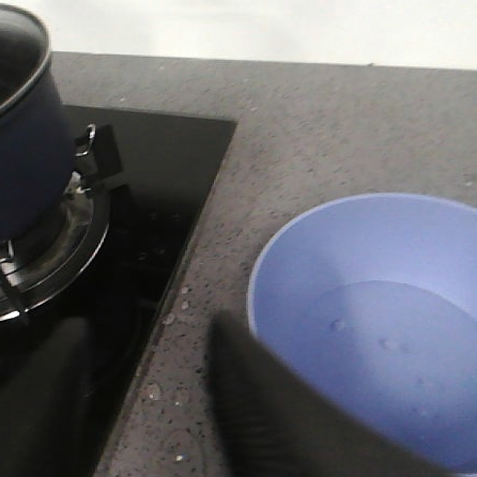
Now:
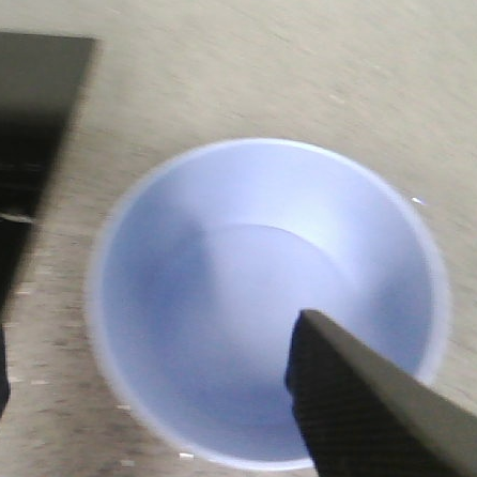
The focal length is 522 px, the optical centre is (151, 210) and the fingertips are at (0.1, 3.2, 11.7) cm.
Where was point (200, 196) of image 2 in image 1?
[334, 248]
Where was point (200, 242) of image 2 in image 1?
[337, 295]
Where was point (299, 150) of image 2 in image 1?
[429, 203]
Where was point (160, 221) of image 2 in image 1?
[297, 271]
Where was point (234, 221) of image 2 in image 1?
[370, 277]
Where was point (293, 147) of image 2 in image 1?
[422, 200]
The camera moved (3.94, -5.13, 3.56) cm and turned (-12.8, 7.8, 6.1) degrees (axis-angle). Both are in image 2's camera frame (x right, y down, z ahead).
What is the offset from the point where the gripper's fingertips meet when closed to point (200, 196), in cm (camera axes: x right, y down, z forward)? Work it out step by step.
In image 1: (334, 248)
Lens distortion: small
Without the rotation = (334, 248) rotated by (12.8, -7.8, -6.1) degrees = (256, 116)
Shift in y = 116 - 196 = -80 px
Pixels from centre = 116 - 210 = -94 px
Depth = (focal length · move down - pixels from centre · move ahead) / shift = (522 · (-5.13) - (-94) · 3.56) / (-80) = (-2677.86 - (-334.64)) / (-80) = -2343.22 / (-80) = 29.3 cm
Right of the camera = (x - centre x) · depth / focal length = (200 - 151) · 29.3 / 522 = 2.8 cm
Down from the camera = (y - centre y) · depth / focal length = (196 - 210) · 29.3 / 522 = -0.8 cm
From the fingertips = (right, down, depth) - fingertips = (2.8, -0.8, 29.3) - (0.1, 3.2, 11.7) = (2.7, -4.0, 17.6) cm
If I closed now, would that point be between the fingertips? no
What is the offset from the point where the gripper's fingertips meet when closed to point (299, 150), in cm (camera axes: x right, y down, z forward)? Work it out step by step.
In image 1: (429, 203)
Lens distortion: small
Without the rotation = (429, 203) rotated by (12.8, -7.8, -6.1) degrees = (343, 63)
Shift in y = 63 - 150 = -87 px
Pixels from centre = 63 - 210 = -147 px
Depth = (focal length · move down - pixels from centre · move ahead) / shift = (522 · (-5.13) - (-147) · 3.56) / (-87) = (-2677.86 - (-523.32)) / (-87) = -2154.54 / (-87) = 24.8 cm
Right of the camera = (x - centre x) · depth / focal length = (299 - 151) · 24.8 / 522 = 7.0 cm
Down from the camera = (y - centre y) · depth / focal length = (150 - 210) · 24.8 / 522 = -2.9 cm
From the fingertips = (right, down, depth) - fingertips = (7.0, -2.9, 24.8) - (0.1, 3.2, 11.7) = (6.9, -6.1, 13.1) cm
If I closed now, would that point be between the fingertips? no
